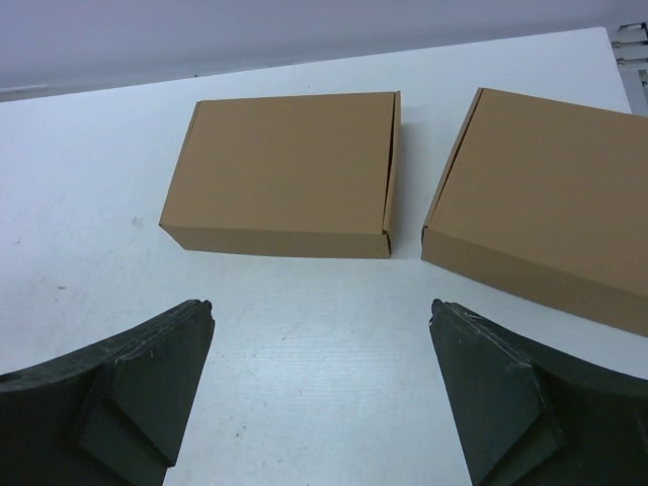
Straight-line range from the fingertips to the box at x=539, y=217: 29.2 cm.
